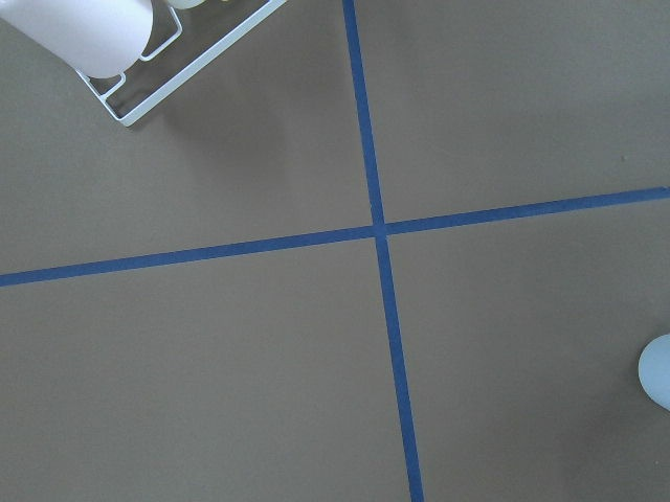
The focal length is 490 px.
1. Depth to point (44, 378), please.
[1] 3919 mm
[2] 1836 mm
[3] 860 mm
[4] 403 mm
[4] 403 mm
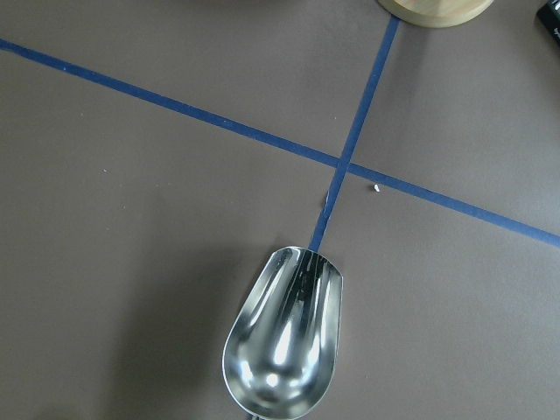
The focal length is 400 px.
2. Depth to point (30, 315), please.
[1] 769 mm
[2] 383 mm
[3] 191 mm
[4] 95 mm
[2] 383 mm
